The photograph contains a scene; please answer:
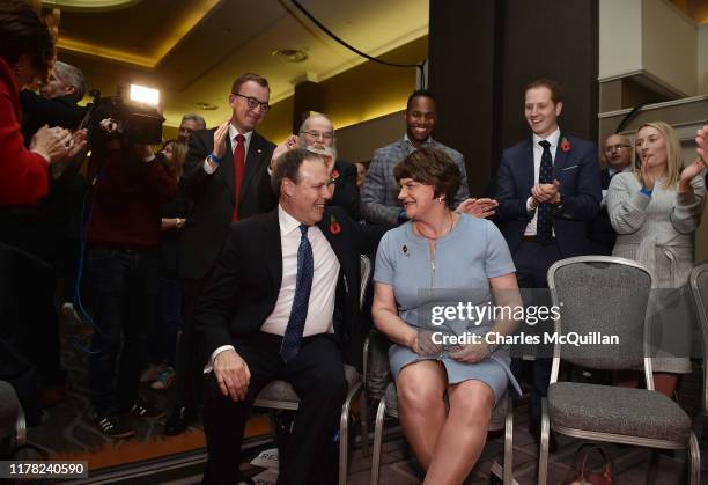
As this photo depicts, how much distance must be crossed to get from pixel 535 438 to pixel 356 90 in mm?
7076

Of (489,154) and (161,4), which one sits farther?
(161,4)

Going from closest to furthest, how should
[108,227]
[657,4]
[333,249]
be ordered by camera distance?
[333,249], [108,227], [657,4]

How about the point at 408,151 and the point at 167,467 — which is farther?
the point at 408,151

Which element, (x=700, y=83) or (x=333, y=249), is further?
(x=700, y=83)

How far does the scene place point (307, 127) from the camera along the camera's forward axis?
2.50m

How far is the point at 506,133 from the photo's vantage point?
12.0 ft

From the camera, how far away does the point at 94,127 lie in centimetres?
219

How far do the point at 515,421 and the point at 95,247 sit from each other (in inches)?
88.0

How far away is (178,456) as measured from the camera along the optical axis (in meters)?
2.16

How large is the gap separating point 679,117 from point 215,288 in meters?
3.44

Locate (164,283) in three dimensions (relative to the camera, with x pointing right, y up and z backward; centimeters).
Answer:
(-122, -26, -334)

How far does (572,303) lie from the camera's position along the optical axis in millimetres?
2053

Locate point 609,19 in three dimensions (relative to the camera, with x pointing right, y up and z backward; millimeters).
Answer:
(1936, 1695, -3938)

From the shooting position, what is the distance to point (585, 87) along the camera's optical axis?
10.9 feet

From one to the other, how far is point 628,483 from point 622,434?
72cm

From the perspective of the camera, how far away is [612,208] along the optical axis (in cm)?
245

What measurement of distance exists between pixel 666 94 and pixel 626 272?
3231 millimetres

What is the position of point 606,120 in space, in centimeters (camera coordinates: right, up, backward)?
(186, 89, -382)

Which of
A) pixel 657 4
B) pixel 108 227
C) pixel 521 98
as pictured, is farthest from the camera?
pixel 657 4

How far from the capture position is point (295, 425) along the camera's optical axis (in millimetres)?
1681

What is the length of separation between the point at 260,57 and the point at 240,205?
641cm

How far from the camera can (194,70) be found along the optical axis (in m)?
8.65
